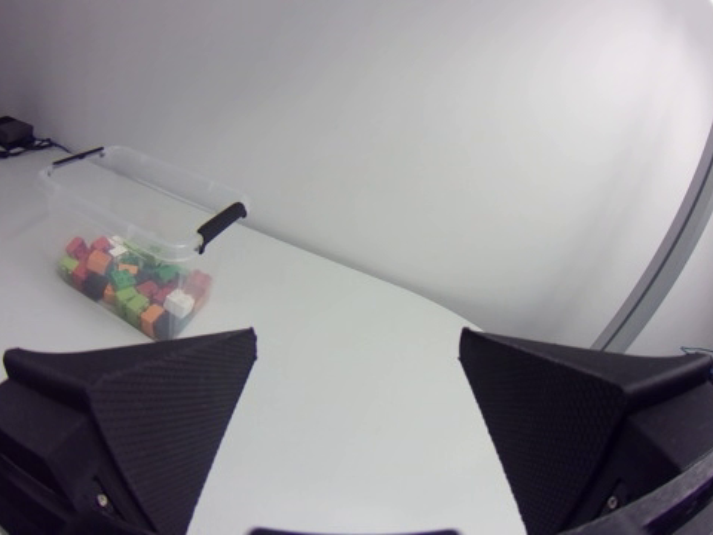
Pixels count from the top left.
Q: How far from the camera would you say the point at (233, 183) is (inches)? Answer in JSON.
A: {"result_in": 28.1}
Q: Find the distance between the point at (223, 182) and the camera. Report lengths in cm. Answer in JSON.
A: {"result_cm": 71.2}
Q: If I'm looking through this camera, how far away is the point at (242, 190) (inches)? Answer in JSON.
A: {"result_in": 28.3}
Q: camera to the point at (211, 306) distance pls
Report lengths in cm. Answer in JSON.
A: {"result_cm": 49.6}
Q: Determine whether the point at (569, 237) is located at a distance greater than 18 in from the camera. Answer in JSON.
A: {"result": true}
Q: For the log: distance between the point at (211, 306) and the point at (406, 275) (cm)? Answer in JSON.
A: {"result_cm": 44.5}
